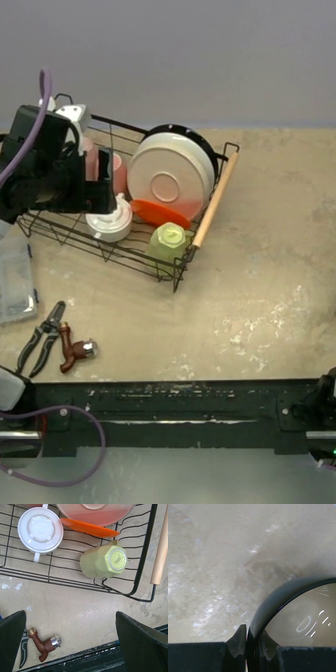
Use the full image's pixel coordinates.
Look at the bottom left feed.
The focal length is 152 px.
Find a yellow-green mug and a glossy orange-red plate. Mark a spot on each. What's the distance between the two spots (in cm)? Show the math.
Yellow-green mug: pixel (102, 560), depth ~ 32.7 cm
Glossy orange-red plate: pixel (88, 527), depth ~ 32.3 cm
Difference in the image plane ~ 7.5 cm
Depth difference = 32.7 - 32.3 = 0.4 cm
Total distance = sqrt(difference in the image plane**2 + depth difference**2) = sqrt(7.5**2 + 0.4**2) = 7.5 cm
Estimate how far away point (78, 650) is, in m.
0.488
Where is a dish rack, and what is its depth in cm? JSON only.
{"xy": [143, 549], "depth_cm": 33.1}
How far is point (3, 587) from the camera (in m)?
0.420
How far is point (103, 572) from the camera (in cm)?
34.1
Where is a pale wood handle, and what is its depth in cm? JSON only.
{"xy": [163, 542], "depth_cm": 28.3}
